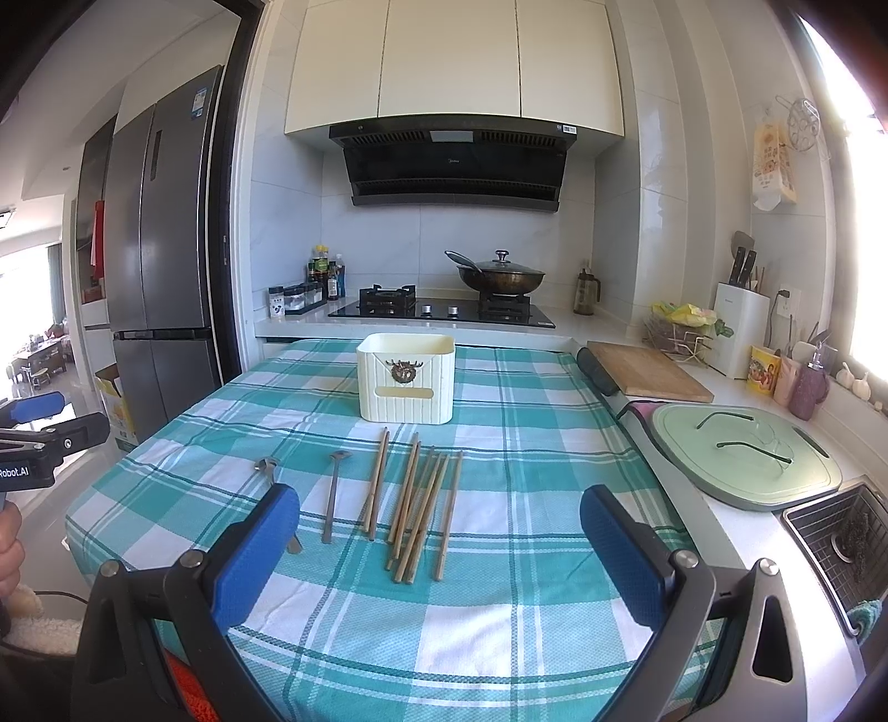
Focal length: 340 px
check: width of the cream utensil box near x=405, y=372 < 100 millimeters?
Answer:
No.
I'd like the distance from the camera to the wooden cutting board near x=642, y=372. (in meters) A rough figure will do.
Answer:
Somewhere near 0.61 meters.
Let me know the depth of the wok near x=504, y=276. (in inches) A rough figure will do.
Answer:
42 inches, roughly.
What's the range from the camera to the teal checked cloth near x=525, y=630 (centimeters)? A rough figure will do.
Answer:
Looks like 23 centimeters.
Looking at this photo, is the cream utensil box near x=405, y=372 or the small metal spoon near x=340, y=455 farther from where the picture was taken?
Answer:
The cream utensil box, I'd say.
